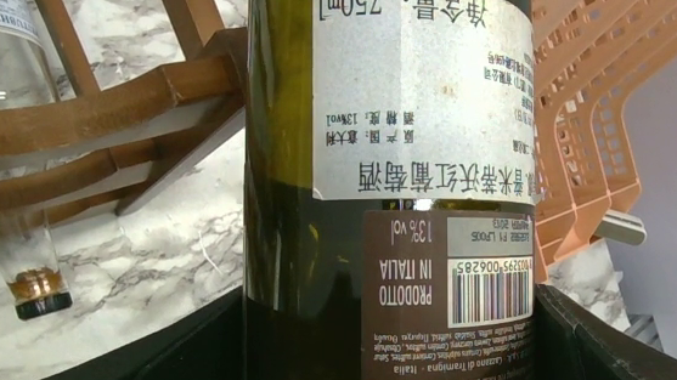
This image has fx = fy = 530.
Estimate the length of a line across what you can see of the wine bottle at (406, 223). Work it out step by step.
Actual size ≈ 6.5 cm
Edges: (245, 222), (532, 224)
Size in the image = sqrt((532 - 245)^2 + (224 - 222)^2) = 287 px
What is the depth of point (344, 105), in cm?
10.5
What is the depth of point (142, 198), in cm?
34.8
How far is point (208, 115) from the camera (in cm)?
20.8
